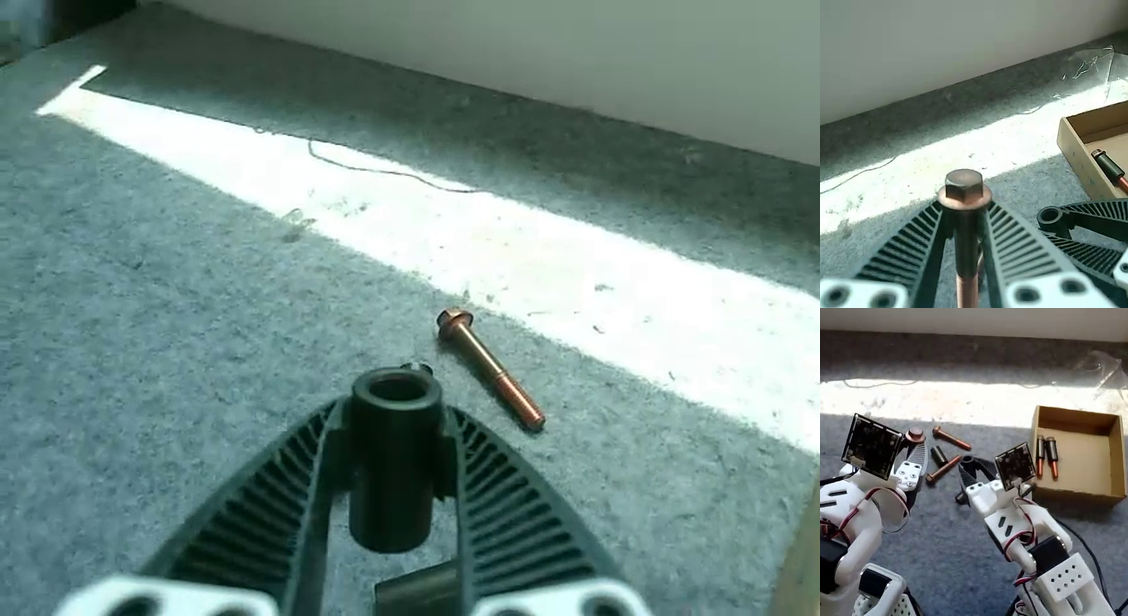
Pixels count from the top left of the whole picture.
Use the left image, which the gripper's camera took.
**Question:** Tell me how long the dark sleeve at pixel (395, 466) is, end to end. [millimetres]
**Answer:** About 39 millimetres

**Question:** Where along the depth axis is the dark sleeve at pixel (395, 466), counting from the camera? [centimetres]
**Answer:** About 11.4 centimetres

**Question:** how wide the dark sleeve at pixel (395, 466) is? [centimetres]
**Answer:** About 1.9 centimetres

